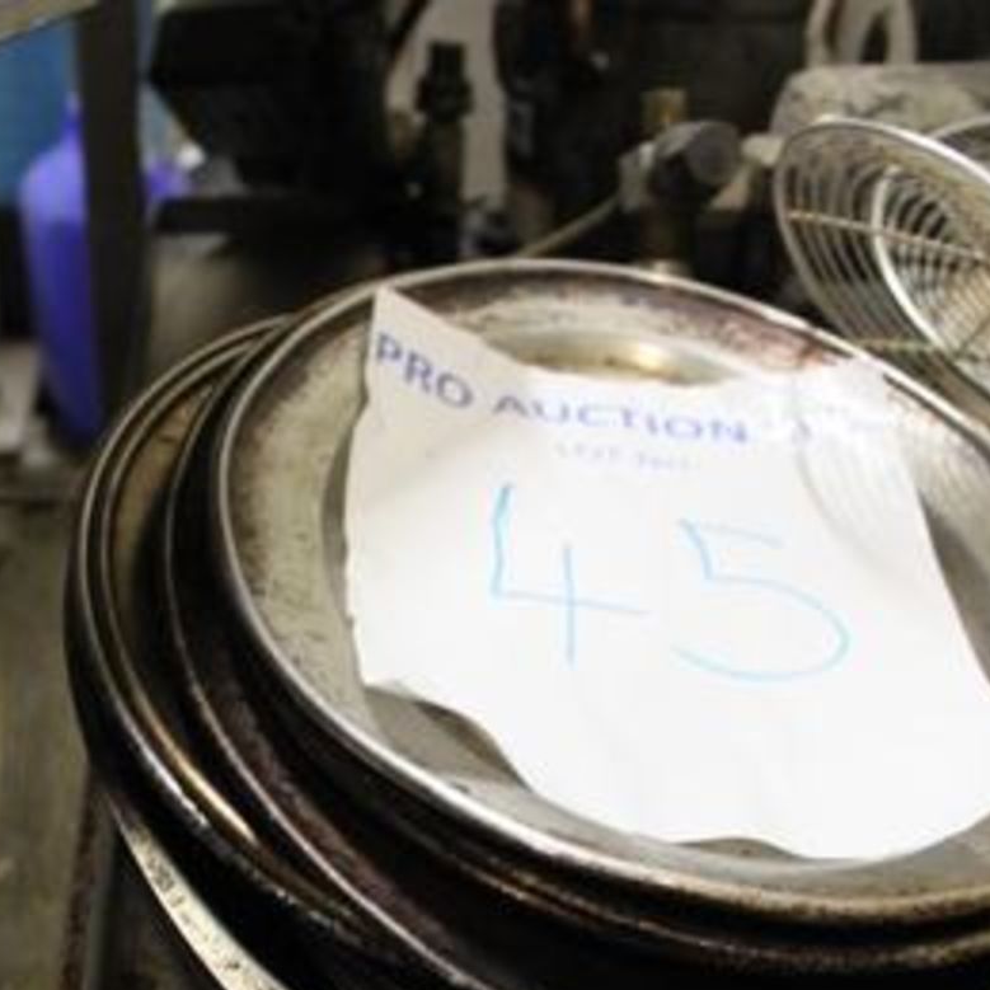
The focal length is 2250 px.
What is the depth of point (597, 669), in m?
0.61
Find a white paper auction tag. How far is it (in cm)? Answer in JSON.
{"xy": [671, 594], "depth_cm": 63.9}
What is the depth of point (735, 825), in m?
0.56
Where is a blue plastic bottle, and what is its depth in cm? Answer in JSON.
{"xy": [71, 275], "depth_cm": 166.6}
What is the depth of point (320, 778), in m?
0.55
